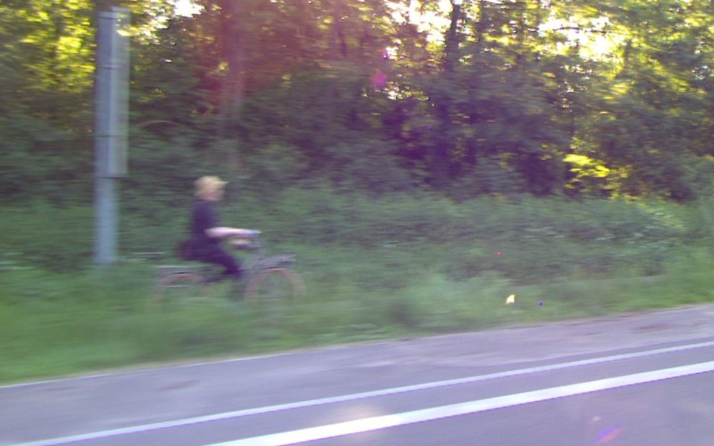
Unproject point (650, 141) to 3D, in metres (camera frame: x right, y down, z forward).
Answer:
(8.49, -2.23, 20.00)

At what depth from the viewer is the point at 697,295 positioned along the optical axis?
10164mm

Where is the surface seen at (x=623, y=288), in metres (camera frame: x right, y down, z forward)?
(3.79, 0.91, 9.98)

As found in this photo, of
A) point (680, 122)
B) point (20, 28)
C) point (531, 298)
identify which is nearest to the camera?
point (531, 298)

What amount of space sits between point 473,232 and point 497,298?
4.74 m

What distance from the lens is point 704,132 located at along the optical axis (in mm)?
23660

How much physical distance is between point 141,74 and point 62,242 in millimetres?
6624

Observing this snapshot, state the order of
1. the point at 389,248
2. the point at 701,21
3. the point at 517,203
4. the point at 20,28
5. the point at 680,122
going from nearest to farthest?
the point at 389,248, the point at 517,203, the point at 680,122, the point at 701,21, the point at 20,28

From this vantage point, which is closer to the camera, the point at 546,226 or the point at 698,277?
the point at 698,277

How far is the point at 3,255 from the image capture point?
11455mm

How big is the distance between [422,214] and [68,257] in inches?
241

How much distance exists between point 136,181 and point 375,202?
468 centimetres

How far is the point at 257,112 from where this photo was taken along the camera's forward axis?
1956 cm

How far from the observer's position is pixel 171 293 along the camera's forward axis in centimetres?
920

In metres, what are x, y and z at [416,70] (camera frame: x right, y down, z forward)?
(1.76, -4.25, 20.77)

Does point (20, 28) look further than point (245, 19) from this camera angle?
Yes

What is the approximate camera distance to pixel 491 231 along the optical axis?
14.3 metres

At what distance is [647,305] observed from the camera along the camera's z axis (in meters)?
9.52

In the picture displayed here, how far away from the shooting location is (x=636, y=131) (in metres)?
19.9

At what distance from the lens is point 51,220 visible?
13768 mm

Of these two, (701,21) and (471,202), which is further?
(701,21)

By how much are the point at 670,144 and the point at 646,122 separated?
1242 millimetres

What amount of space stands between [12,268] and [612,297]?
27.4ft
